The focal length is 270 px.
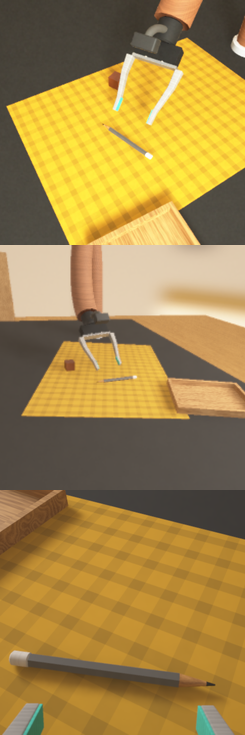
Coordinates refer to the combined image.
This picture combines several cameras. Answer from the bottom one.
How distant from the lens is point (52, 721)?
0.498 feet

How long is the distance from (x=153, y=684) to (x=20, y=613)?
110mm

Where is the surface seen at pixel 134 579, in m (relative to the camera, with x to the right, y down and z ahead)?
(0.009, -0.026, 0.220)

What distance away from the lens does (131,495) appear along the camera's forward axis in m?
0.306

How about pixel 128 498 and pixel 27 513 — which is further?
pixel 128 498

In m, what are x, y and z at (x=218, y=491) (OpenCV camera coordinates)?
(0.108, -0.135, 0.306)

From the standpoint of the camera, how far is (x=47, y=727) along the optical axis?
0.492ft

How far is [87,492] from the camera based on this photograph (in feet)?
1.031

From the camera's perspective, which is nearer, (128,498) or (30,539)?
(30,539)

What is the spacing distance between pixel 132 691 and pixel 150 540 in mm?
147

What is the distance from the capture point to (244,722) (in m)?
0.147

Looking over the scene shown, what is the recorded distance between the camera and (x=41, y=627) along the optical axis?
0.634 feet

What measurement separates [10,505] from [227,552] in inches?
8.91

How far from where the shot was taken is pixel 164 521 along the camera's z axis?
271 mm

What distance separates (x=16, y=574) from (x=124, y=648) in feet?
0.383

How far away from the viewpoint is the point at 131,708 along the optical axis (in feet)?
0.508
